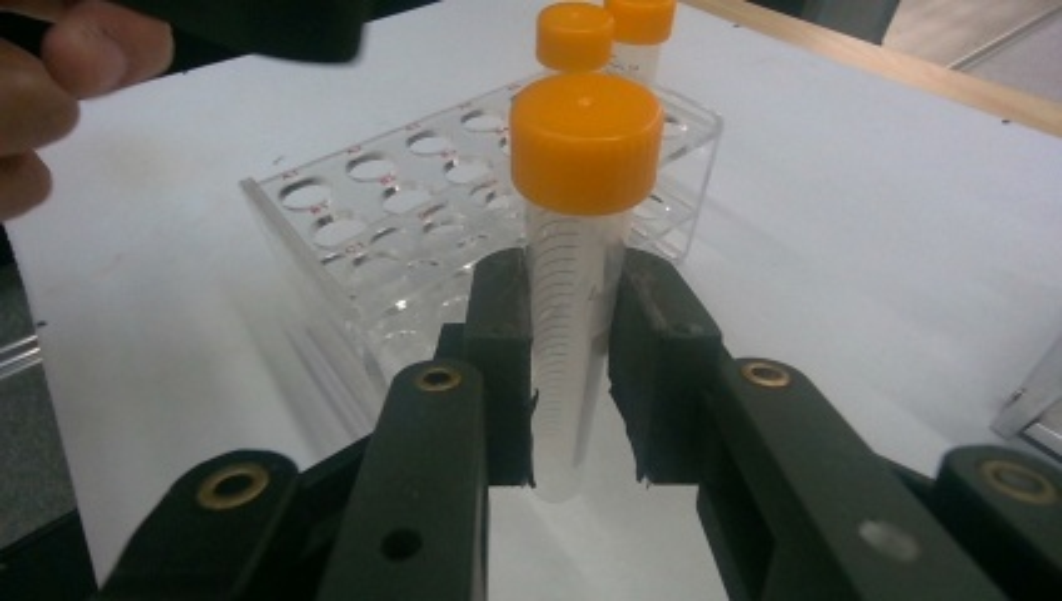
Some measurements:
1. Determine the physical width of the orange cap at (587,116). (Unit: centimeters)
1.7 cm
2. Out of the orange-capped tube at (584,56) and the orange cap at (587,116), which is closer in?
the orange cap
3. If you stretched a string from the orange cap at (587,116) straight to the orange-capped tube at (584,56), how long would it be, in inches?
3.6 in
